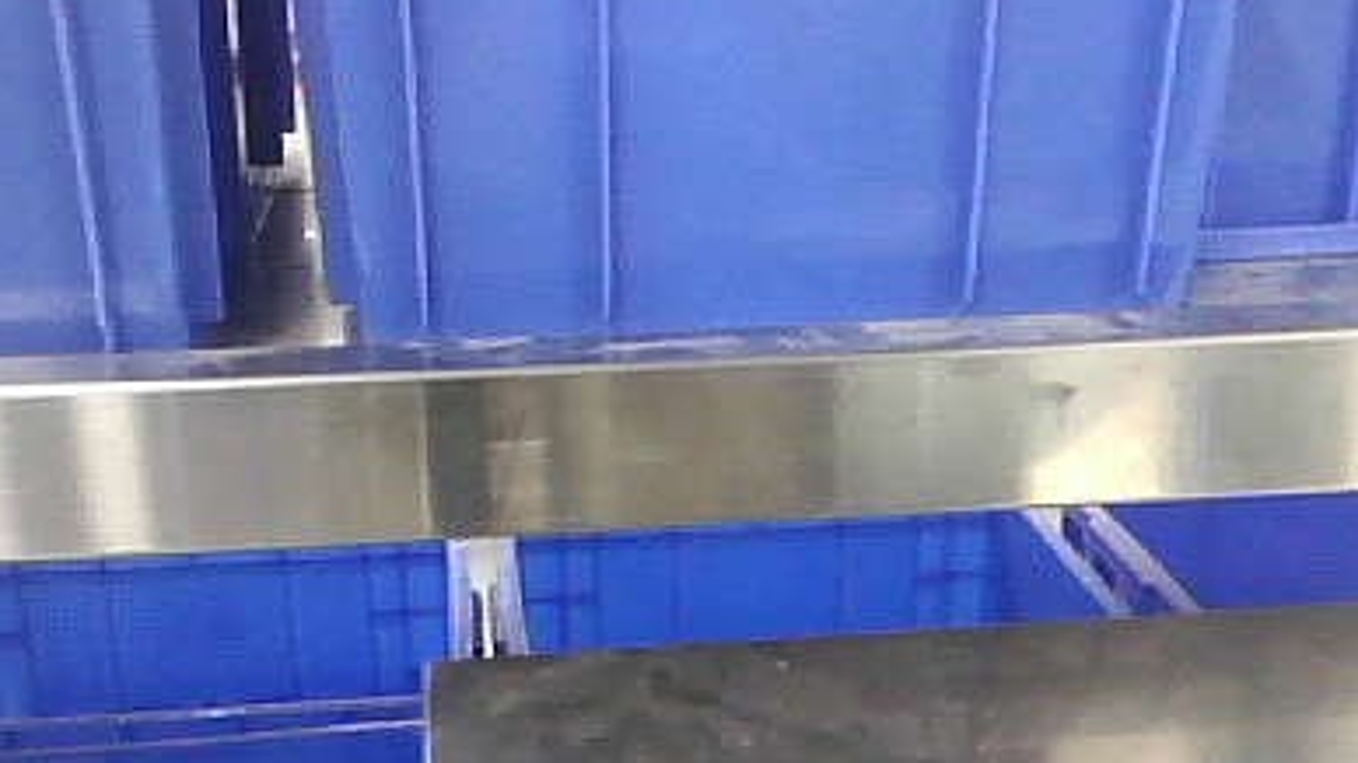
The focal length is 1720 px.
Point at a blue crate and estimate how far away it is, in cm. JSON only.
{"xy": [813, 82], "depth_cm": 61.4}
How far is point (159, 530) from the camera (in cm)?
56.8
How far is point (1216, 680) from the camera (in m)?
0.574
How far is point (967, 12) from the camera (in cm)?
60.5
